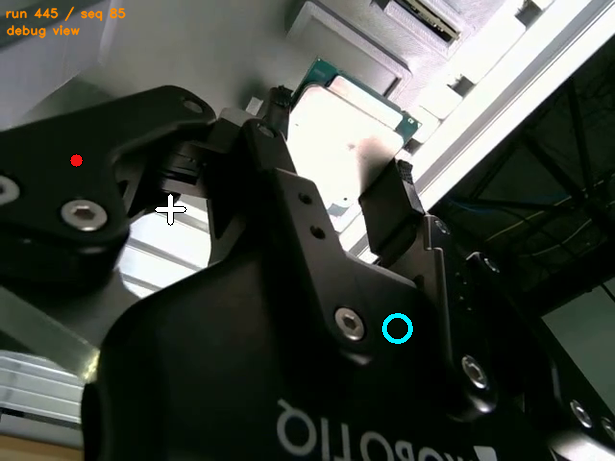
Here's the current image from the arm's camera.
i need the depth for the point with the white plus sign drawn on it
9.6 in.

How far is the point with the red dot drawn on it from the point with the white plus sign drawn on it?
7.0 in.

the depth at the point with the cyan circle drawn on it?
3.3 in.

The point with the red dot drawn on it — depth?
2.8 in.

